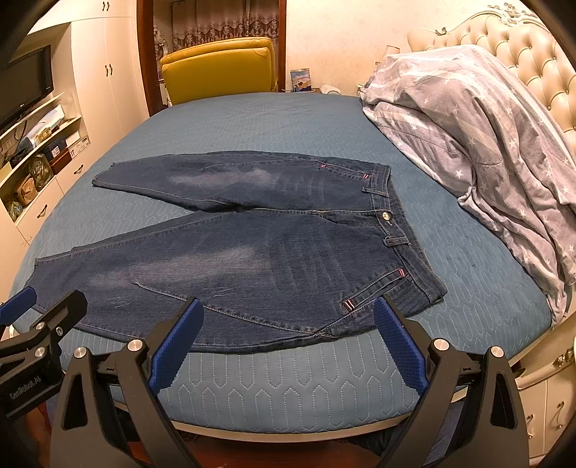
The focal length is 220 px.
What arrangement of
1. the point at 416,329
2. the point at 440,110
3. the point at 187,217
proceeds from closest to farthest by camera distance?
the point at 416,329 → the point at 187,217 → the point at 440,110

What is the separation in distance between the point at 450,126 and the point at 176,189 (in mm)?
752

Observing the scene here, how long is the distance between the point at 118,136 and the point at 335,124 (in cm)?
214.9

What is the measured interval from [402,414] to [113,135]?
2.614 meters

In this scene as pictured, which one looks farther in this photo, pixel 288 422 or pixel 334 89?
pixel 334 89

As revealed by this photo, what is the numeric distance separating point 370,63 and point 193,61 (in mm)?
1684

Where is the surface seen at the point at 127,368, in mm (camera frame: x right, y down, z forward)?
(-56, 44, 51)

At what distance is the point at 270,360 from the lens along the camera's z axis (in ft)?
0.765

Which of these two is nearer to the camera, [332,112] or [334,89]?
[332,112]

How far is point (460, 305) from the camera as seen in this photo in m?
0.280

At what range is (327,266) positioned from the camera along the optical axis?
30.8 cm

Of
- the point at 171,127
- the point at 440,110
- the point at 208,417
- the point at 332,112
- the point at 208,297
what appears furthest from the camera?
the point at 332,112

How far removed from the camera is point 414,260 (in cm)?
30.9

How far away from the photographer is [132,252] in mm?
318

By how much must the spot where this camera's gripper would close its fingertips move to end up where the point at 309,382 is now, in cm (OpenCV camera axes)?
(2.1, 12.8, 8.7)

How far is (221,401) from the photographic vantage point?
0.193 meters

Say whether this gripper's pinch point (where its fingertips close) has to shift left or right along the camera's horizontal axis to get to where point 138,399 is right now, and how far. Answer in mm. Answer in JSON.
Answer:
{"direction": "left", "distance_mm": 46}

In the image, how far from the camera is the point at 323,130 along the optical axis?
76.0 centimetres

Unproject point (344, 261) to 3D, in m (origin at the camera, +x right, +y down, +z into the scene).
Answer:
(0.078, 0.032, 0.313)

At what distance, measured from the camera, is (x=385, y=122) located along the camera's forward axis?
77.6cm

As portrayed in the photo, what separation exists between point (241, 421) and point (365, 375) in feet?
0.509

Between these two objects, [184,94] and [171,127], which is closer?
[171,127]

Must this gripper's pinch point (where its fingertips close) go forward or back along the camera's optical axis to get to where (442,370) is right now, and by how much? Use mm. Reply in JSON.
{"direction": "back", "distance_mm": 77}

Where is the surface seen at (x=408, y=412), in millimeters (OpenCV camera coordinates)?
(146, 213, 179)

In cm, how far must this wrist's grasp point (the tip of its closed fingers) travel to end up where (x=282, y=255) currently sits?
19.4

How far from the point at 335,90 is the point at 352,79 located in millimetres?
255

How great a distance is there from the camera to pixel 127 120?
1629 millimetres
